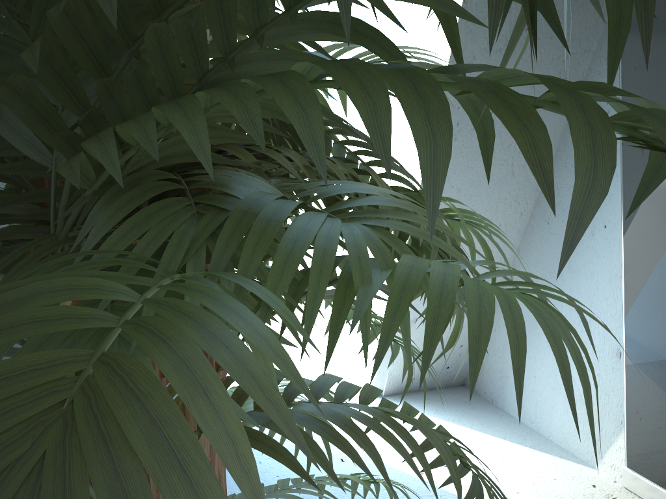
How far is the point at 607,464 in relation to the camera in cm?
170

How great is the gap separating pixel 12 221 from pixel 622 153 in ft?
5.02

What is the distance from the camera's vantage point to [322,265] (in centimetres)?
28

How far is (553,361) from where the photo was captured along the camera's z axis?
1.93 metres

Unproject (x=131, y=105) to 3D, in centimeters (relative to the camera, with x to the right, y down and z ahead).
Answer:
(-10, -7, 30)

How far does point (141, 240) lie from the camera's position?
0.29 metres

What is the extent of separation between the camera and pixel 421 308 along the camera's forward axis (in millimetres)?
2205

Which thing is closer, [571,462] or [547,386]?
[571,462]

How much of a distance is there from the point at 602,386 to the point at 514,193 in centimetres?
66

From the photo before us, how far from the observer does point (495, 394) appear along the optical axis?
2.33 meters

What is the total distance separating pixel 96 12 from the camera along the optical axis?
265 millimetres

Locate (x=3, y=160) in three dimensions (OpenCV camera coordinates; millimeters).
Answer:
(-278, -75, 486)

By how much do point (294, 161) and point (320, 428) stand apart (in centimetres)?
24

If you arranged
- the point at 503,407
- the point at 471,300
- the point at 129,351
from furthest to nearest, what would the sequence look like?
the point at 503,407 > the point at 129,351 > the point at 471,300

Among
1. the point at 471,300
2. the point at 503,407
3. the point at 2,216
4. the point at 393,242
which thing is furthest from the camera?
the point at 503,407

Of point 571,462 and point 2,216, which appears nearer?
point 2,216

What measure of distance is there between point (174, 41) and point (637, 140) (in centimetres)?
20

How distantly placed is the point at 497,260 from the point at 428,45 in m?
0.84

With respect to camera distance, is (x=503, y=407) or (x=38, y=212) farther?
(x=503, y=407)

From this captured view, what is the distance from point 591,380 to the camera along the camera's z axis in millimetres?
1744

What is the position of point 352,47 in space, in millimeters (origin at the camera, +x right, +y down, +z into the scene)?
(20, -204, 582)

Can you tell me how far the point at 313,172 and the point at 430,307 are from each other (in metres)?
0.25

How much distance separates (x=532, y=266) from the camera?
202 centimetres
